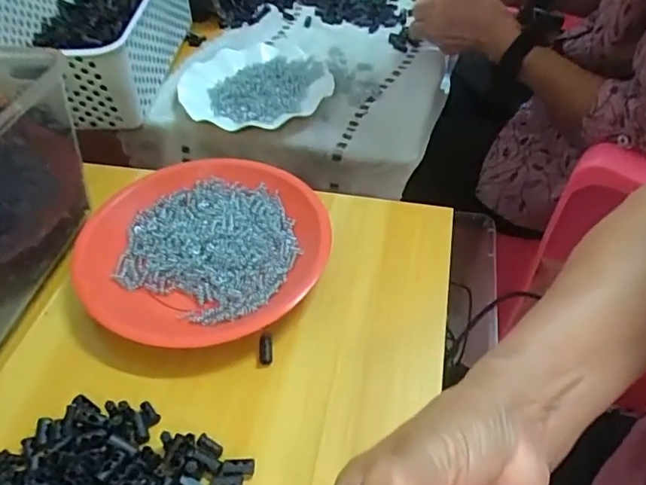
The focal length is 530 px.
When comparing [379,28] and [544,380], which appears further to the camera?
[379,28]

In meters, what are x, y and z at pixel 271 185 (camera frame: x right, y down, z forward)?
(-0.046, -0.051, 0.472)

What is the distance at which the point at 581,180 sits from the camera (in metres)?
0.564

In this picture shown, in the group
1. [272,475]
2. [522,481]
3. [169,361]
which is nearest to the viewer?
[522,481]

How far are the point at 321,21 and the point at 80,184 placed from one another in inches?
19.47

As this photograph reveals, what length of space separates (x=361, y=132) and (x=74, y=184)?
308 mm

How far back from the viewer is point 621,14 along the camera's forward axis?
53.7cm

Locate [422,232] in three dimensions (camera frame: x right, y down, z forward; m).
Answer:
(0.089, -0.009, 0.477)

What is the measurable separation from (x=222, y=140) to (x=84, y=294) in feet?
0.951

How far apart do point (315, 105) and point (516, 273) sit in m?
0.373

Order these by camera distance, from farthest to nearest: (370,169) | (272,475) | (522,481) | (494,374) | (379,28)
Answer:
(379,28) → (370,169) → (272,475) → (494,374) → (522,481)

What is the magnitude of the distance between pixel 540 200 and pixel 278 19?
47.7 cm

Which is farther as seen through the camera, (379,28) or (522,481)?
(379,28)

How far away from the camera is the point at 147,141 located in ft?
2.216

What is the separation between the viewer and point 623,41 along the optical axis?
21.52 inches

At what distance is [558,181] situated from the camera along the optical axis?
64.5cm

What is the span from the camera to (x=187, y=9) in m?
0.775

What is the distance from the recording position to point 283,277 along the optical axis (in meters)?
0.414

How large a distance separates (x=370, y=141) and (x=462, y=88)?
0.319 meters

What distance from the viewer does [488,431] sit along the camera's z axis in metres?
0.229

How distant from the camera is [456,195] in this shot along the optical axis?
2.948ft

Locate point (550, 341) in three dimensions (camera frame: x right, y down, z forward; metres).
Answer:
(0.124, 0.054, 0.289)

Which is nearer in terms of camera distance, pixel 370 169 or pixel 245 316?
pixel 245 316
